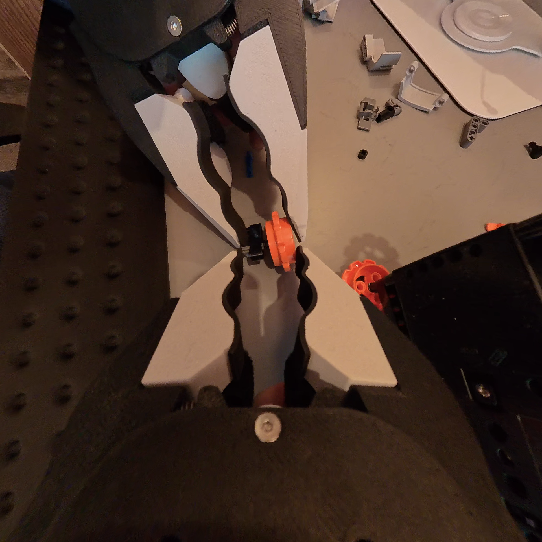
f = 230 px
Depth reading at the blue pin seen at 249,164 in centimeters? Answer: 18.8 cm
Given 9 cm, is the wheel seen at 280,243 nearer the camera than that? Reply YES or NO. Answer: NO
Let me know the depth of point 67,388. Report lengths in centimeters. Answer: 12.2 cm
